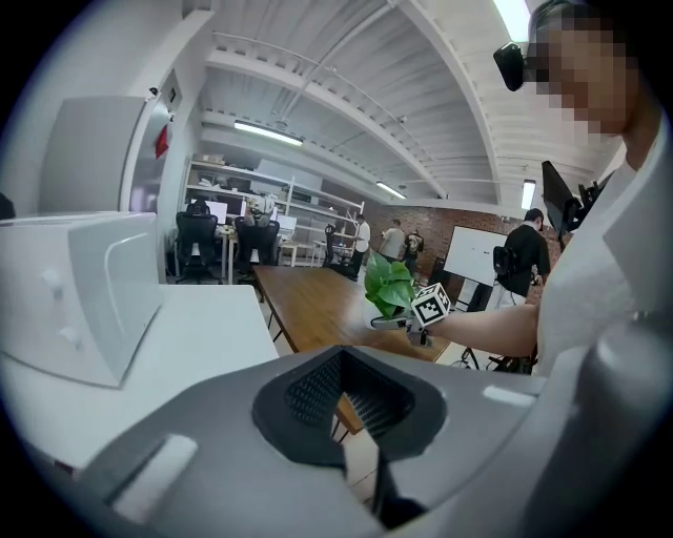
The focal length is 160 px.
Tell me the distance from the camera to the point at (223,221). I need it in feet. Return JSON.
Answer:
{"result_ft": 7.3}
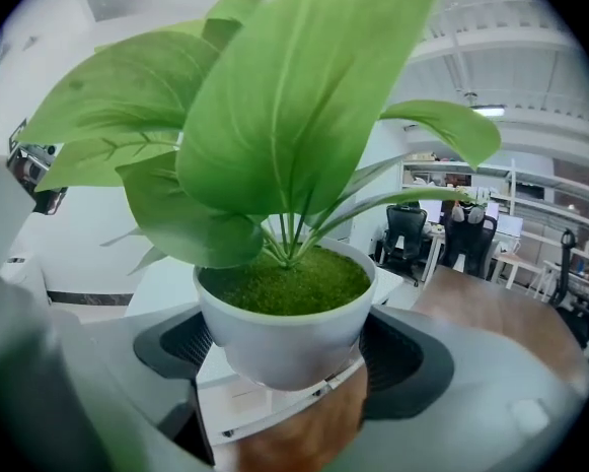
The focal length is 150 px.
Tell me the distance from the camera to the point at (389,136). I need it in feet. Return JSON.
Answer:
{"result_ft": 7.1}
